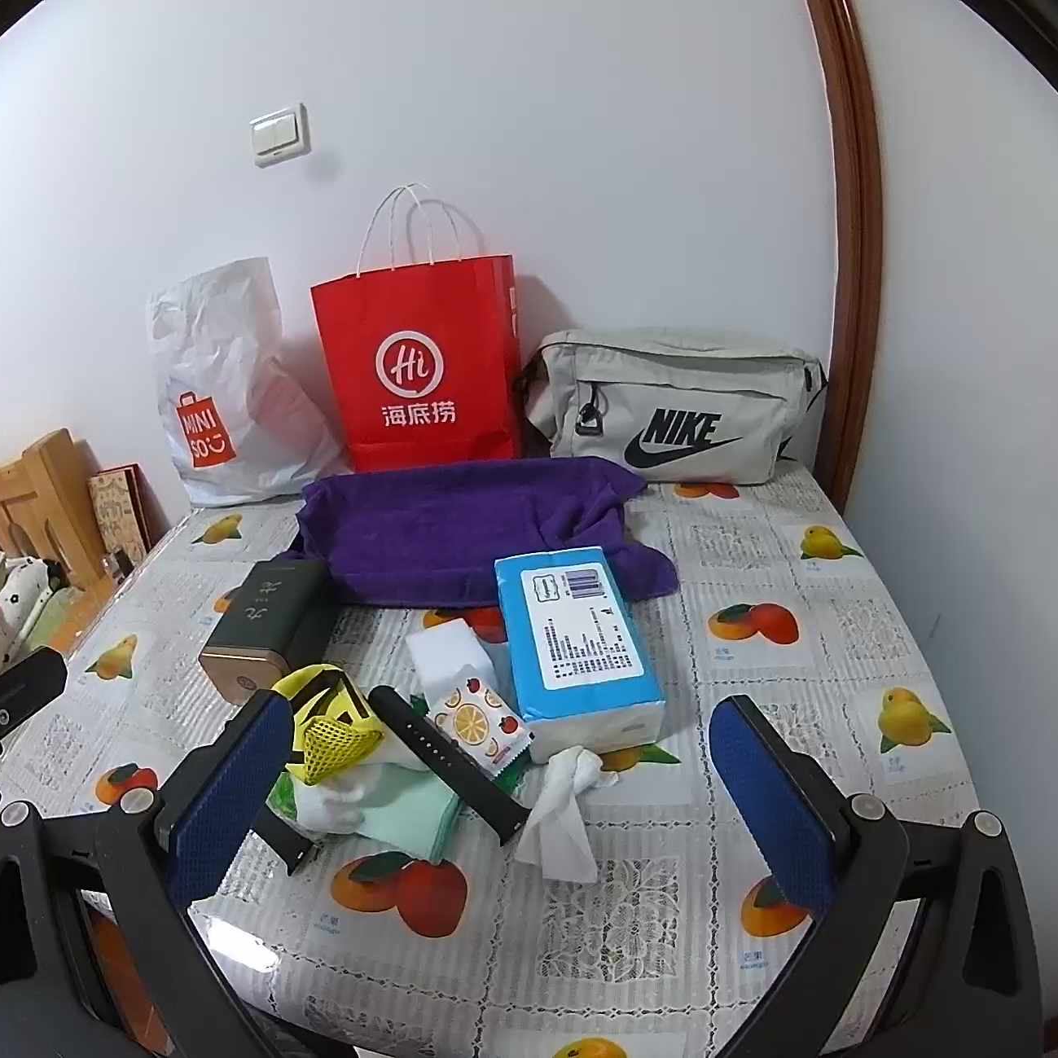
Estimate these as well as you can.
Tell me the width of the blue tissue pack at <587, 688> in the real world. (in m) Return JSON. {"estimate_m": 0.086}
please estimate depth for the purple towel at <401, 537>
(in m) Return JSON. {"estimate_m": 0.539}
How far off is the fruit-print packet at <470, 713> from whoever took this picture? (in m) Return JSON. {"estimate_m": 0.302}
